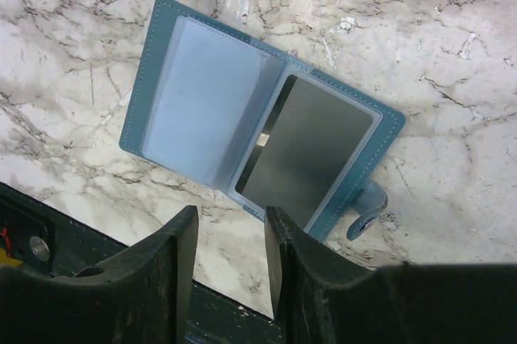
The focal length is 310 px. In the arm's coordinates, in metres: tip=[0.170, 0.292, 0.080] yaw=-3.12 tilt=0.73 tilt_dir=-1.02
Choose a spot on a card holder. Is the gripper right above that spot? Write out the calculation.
Card holder: at (198, 108)
Where the gripper would land: (273, 180)
Error right in the picture ≈ -0.045 m
Error up in the picture ≈ 0.046 m
Picture right, in the arm's axes = (cos(yaw), sin(yaw)) = (cos(-3.12), sin(-3.12)) = (-1.000, -0.022)
Picture up, in the arm's axes = (-sin(yaw), cos(yaw)) = (0.022, -1.000)
Move = error right * picture right + error up * picture up = -0.045 * (-1.000, -0.022) + 0.046 * (0.022, -1.000) = (0.046, -0.045) m
New position = tip + move = (0.170, 0.292) + (0.046, -0.045) = (0.216, 0.247) m
Distance to move = sqrt(0.046^2 + (-0.045)^2) = 0.064 m
Lined up (within 0.02 m)? 0.064 >= 0.02, so no
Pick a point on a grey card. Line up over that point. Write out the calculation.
Grey card: at (313, 161)
Where the gripper would land: (273, 180)
Error right in the picture ≈ 0.025 m
Error up in the picture ≈ 0.014 m
Picture right, in the arm's axes = (cos(yaw), sin(yaw)) = (cos(-3.12), sin(-3.12)) = (-1.000, -0.022)
Picture up, in the arm's axes = (-sin(yaw), cos(yaw)) = (0.022, -1.000)
Move = error right * picture right + error up * picture up = 0.025 * (-1.000, -0.022) + 0.014 * (0.022, -1.000) = (-0.025, -0.015) m
New position = tip + move = (0.170, 0.292) + (-0.025, -0.015) = (0.145, 0.277) m
Distance to move = sqrt((-0.025)^2 + (-0.015)^2) = 0.029 m
Lined up already (within 0.02 m)? 0.029 >= 0.02, so no
